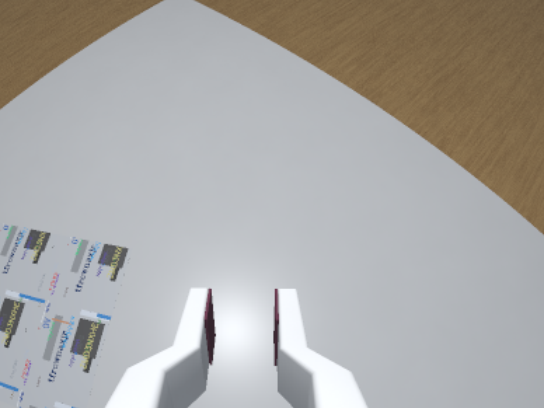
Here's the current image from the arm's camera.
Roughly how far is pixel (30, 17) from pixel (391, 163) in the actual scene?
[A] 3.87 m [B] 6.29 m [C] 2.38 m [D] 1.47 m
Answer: C
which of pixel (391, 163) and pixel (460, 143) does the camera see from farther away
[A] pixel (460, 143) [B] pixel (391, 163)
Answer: A
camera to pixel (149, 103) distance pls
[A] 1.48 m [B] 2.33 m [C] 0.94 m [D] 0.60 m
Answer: D
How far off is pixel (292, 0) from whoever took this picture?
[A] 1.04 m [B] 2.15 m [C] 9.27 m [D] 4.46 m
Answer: B
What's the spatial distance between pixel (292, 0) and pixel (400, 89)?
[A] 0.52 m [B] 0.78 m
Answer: B
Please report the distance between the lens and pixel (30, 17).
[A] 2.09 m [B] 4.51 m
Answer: A
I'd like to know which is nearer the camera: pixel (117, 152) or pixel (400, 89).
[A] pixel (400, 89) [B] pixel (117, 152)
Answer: B
